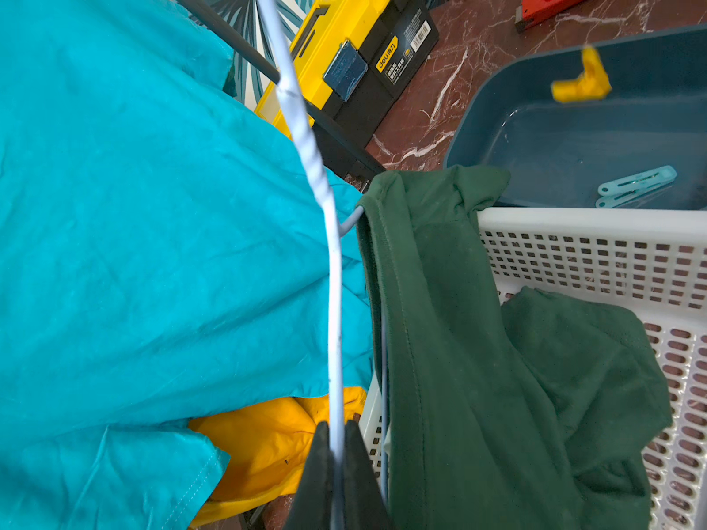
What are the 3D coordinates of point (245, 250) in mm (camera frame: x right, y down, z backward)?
(-124, -16, -334)

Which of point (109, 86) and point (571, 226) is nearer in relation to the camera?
point (571, 226)

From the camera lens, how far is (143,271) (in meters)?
0.258

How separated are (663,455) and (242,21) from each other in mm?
849

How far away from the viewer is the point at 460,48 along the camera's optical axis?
520 millimetres

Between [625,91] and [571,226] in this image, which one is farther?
[625,91]

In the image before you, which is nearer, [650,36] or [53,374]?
[53,374]

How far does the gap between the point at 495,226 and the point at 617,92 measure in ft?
0.690

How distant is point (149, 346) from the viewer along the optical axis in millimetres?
254

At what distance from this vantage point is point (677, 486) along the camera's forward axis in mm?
232

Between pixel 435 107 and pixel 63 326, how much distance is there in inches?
22.01

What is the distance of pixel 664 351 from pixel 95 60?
54.2cm

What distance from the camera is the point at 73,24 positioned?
0.249m

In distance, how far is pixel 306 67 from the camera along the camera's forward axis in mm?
486

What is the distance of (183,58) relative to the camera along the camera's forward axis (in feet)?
1.073

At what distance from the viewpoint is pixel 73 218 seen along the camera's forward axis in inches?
8.97

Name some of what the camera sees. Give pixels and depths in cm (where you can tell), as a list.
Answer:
- tray [579, 151]: 34.5 cm
- green t-shirt [440, 344]

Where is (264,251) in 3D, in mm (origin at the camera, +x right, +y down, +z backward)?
(-109, -15, -354)
